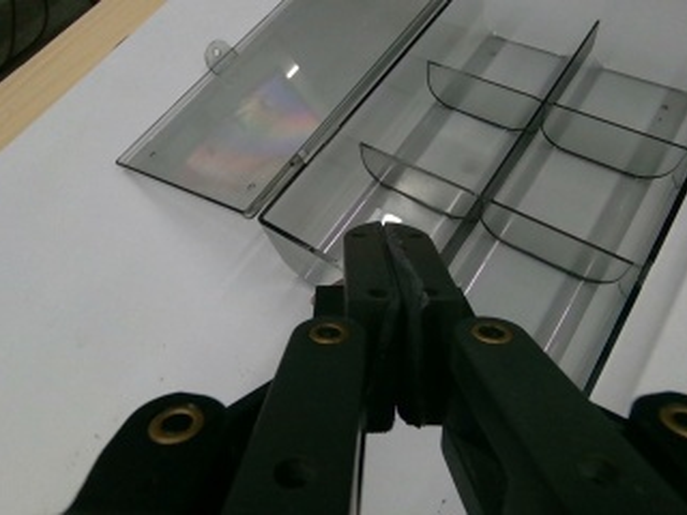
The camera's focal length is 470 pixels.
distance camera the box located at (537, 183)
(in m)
0.211
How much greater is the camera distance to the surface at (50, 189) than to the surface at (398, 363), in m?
0.179
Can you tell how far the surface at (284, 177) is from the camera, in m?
0.183
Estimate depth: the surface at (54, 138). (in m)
0.285
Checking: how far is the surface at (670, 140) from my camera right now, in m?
0.213
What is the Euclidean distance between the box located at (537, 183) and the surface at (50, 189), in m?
0.261
